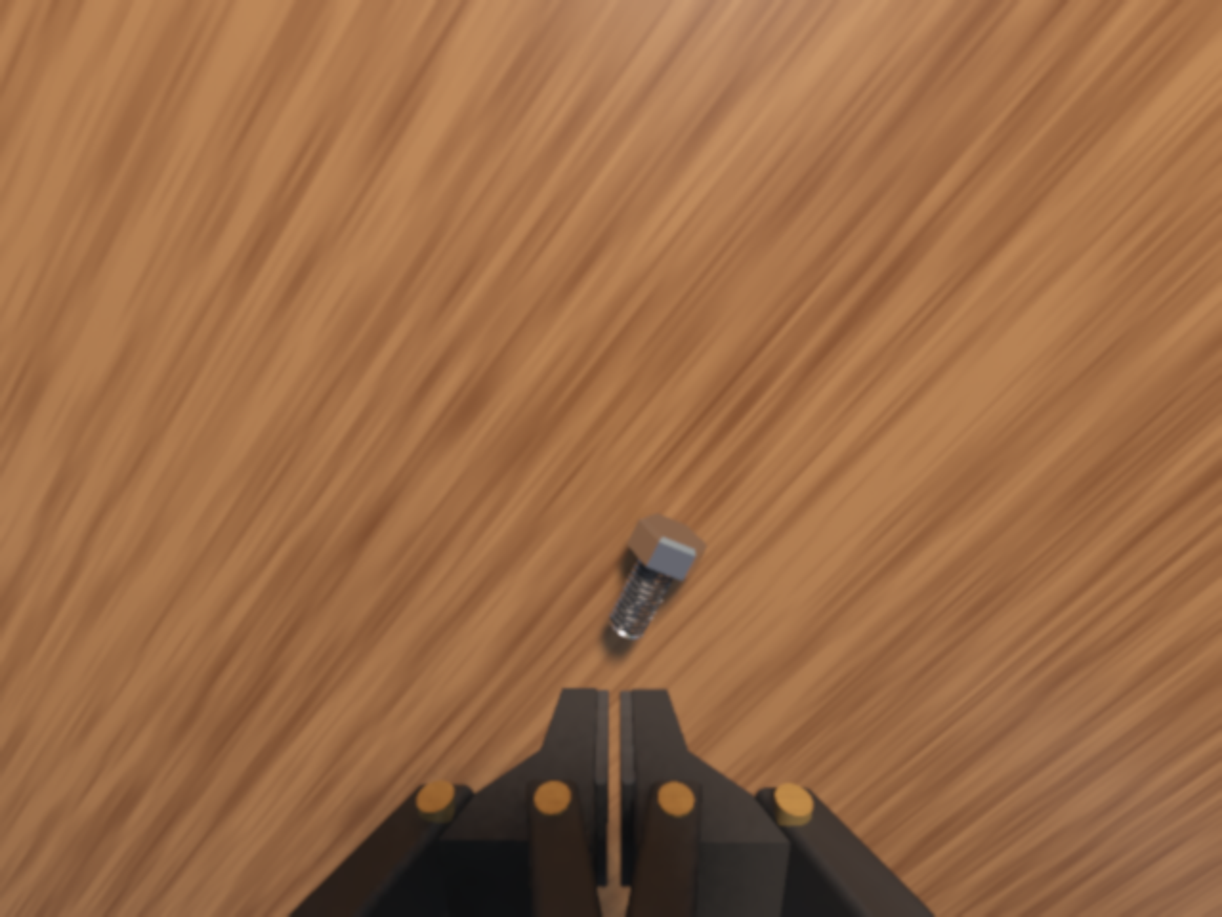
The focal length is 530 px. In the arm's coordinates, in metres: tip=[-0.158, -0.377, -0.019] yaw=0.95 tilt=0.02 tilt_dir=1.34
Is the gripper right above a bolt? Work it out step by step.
Bolt: pixel (663, 560)
Spot straight below the gripper: (610, 555)
Gap right in the image: about 0.014 m
Gap up in the image: about 0.008 m
Image right, in the arm's axes = (cos(yaw), sin(yaw)) = (cos(0.95), sin(0.95)) = (0.582, 0.813)
Image up, in the arm's axes = (-sin(yaw), cos(yaw)) = (-0.813, 0.582)
Move = gap right * image right + gap up * image up = 0.014 * (0.582, 0.813) + 0.008 * (-0.813, 0.582) = (0.002, 0.016) m
New position = tip + move = (-0.158, -0.377) + (0.002, 0.016) = (-0.156, -0.361) m
Distance to move = sqrt(0.002^2 + 0.016^2) = 0.016 m
Lined up (within 0.02 m)? 0.016 < 0.02, so yes
